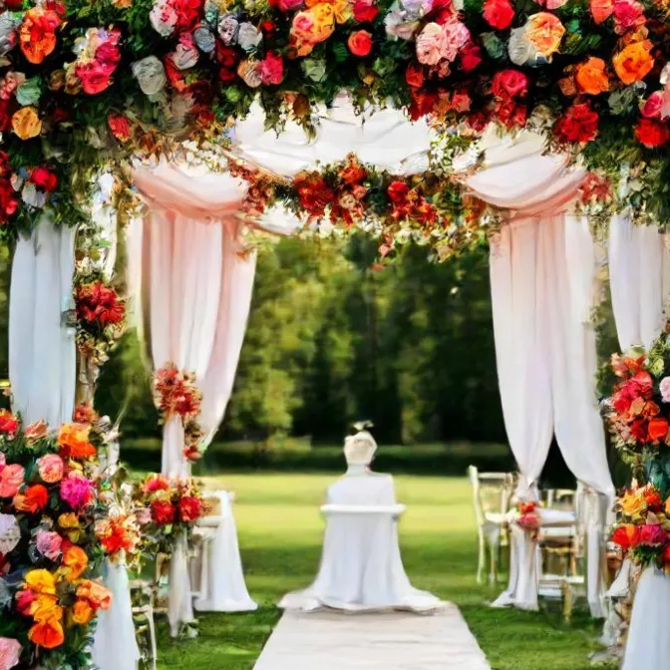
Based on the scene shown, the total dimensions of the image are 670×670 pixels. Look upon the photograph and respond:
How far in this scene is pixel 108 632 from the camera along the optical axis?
5905 millimetres

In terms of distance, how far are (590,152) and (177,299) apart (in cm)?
490

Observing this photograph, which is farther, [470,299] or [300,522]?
[470,299]

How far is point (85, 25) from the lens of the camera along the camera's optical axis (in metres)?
5.04

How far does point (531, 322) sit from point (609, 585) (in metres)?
2.11

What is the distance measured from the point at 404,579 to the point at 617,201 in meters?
5.56

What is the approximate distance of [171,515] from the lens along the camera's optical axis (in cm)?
880

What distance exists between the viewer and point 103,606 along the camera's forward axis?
4732 millimetres

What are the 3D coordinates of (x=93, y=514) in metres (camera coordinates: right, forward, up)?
(-0.94, 4.91, -0.70)

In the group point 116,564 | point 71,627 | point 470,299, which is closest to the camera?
point 71,627

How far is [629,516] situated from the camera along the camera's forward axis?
518 cm

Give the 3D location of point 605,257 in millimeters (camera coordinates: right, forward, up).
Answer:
(1906, 8912, 544)

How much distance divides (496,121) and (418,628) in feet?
16.9

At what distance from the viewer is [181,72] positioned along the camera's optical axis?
495cm

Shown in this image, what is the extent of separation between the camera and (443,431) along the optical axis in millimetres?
25164

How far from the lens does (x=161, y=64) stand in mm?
4902

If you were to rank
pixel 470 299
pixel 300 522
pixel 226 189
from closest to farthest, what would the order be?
pixel 226 189 → pixel 300 522 → pixel 470 299

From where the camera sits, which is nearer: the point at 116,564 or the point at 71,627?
the point at 71,627

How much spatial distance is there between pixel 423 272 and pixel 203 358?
16.3 meters

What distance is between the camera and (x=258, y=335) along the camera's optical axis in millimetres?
24820

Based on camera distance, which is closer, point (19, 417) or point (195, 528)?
point (19, 417)

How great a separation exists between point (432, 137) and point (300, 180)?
112cm

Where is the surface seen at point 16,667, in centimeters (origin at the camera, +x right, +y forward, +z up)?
(-118, 467, -123)
